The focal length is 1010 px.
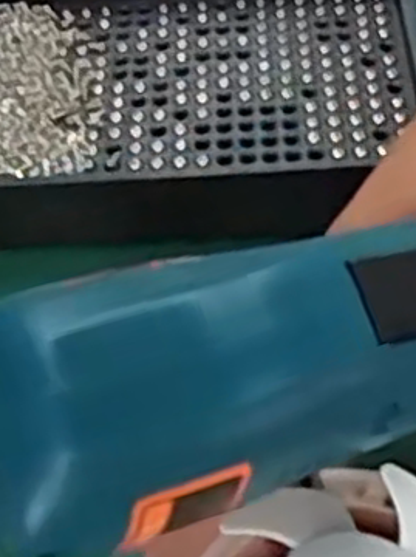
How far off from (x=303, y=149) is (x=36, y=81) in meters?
0.08

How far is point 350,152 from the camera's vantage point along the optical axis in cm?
26.1

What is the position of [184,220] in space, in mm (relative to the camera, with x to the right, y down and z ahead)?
(-6, -15, 258)

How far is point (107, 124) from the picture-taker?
0.893 feet

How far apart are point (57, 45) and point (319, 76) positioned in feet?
0.25

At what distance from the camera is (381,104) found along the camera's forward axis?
0.27 metres

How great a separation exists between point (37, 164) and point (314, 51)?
86 mm

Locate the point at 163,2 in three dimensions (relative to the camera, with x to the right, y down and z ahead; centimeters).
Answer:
(-1.4, -8.4, 30.3)

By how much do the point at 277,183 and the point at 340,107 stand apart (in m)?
0.04

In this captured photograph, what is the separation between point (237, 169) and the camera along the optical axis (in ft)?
0.86

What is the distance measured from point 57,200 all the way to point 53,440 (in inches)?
5.22

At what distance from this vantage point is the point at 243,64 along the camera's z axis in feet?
0.93

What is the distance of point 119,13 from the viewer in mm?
301

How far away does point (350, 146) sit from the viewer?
0.857 feet

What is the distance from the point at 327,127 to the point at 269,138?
0.02 metres

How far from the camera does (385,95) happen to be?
0.27m

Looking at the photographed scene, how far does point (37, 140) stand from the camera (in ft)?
0.87

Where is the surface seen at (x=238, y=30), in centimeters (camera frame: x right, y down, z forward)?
(0.9, -7.3, 29.2)
